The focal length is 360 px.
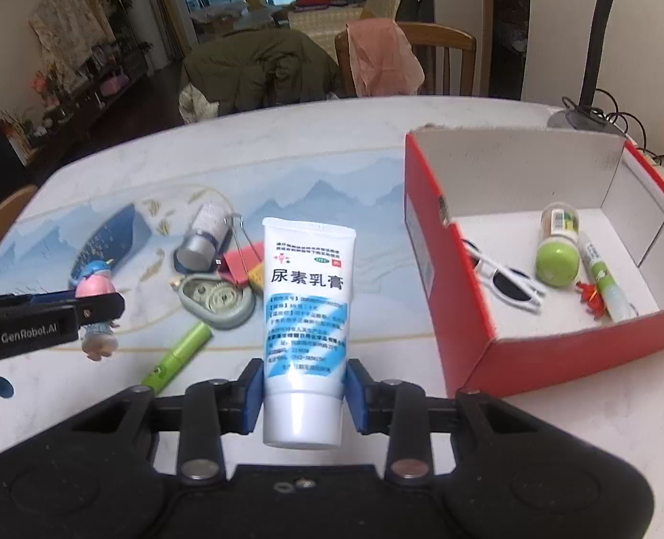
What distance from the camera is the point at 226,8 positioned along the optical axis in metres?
2.508

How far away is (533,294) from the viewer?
0.284 m

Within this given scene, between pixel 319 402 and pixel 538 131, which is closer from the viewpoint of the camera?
pixel 319 402

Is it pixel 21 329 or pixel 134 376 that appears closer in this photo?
pixel 21 329

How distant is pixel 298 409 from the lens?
124 millimetres

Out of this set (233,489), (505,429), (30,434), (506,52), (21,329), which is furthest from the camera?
(506,52)

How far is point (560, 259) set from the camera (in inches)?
10.95

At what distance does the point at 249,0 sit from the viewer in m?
3.425

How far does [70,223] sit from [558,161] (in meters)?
0.697

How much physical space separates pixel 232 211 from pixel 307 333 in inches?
12.78

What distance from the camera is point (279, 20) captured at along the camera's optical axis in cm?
305.6

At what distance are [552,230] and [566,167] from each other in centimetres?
9.6

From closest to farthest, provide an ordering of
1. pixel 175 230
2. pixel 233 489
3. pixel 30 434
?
1. pixel 233 489
2. pixel 30 434
3. pixel 175 230

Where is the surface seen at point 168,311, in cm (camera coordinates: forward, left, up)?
(33.6, 16.6, -4.2)

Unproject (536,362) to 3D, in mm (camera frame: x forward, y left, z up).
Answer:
(193, -130, -57)

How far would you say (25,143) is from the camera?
1.893 meters

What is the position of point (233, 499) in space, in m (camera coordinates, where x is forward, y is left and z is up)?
(0.047, 0.015, -0.037)

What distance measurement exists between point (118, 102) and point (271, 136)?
13.059 ft

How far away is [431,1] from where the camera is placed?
1.527 meters

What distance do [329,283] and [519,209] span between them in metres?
0.317

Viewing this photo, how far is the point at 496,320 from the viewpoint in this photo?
29.1cm

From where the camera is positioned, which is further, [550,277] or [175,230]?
[175,230]

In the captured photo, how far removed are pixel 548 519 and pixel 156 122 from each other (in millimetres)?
3279
